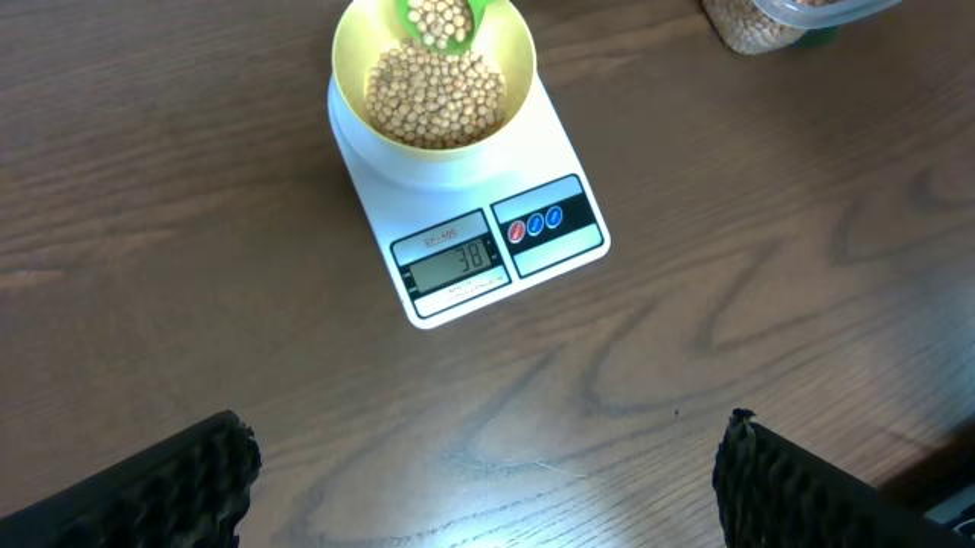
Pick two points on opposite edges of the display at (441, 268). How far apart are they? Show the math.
True size ≈ 5.1 cm
Edge pixels: (415, 279), (486, 251)
Size in the image = √((486 - 415)² + (279 - 251)²) = 76 px
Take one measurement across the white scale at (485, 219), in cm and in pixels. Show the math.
True size ≈ 14.8 cm
Edge pixels: (365, 209), (562, 131)
Size in the image = √((562 - 365)² + (209 - 131)²) = 212 px
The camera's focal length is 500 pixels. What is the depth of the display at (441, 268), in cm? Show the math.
Depth = focal length × true size / size in the image = 500 × 5.1 / 76 = 33.6 cm
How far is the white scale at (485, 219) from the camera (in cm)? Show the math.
Depth = focal length × true size / size in the image = 500 × 14.8 / 212 = 34.9 cm
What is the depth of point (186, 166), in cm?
34.1
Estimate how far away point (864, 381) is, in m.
0.368
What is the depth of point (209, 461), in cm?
8.4
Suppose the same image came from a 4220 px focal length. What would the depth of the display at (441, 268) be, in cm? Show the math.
Depth = focal length × true size / size in the image = 4220 × 5.1 / 76 = 283.2 cm
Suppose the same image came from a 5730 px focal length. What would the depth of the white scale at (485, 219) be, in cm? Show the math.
Depth = focal length × true size / size in the image = 5730 × 14.8 / 212 = 400.0 cm
